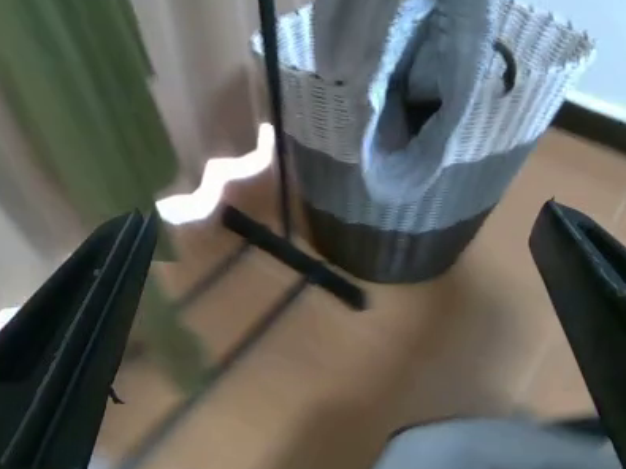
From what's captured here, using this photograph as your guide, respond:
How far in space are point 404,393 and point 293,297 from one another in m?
0.271

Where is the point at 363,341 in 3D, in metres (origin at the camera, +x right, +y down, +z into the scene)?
(0.093, 0.197, 0.956)

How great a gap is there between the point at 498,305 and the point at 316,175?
457 millimetres

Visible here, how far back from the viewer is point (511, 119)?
750 mm

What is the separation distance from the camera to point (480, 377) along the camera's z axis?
0.921m

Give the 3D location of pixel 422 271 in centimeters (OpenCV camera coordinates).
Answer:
(21.2, 7.2, 101.2)

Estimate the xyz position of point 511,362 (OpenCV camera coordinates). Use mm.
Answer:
(359, 232, 941)

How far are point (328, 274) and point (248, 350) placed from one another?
222 mm

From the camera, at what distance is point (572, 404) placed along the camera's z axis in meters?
0.891

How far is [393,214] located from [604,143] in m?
0.791

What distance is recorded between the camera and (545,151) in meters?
1.312

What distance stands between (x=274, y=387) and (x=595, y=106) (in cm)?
106.3

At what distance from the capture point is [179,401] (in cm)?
85.8

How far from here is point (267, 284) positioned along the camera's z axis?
101.1cm

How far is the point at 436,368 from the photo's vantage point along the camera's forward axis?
93.0 cm

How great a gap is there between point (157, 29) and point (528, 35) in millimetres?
647

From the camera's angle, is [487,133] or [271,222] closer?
[487,133]

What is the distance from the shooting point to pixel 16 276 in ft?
2.520

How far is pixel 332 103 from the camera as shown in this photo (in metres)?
0.706

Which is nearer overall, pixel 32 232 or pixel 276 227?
pixel 32 232
